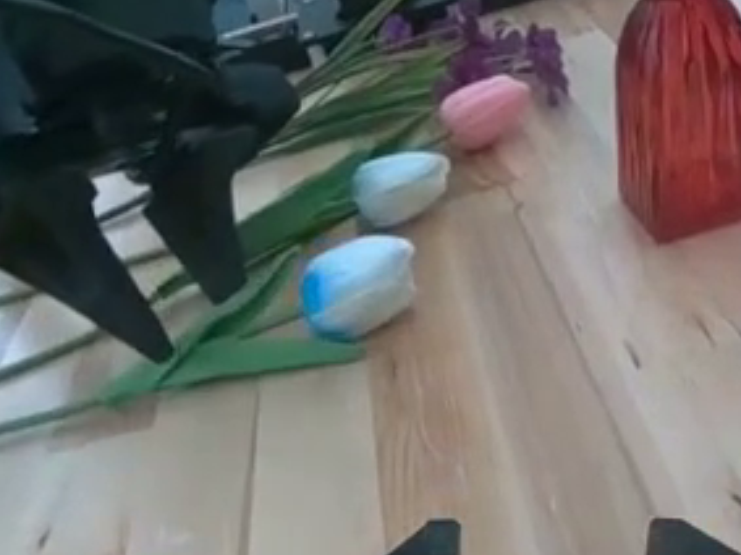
With 12 o'clock as straight ahead, which is closer to the direction of the red vase for a viewer in front of the camera looking back at it: 9 o'clock or 3 o'clock?
Answer:
9 o'clock
If this photo were printed across a two-page spread, which page would the red vase be on, left or right?
Answer:
right
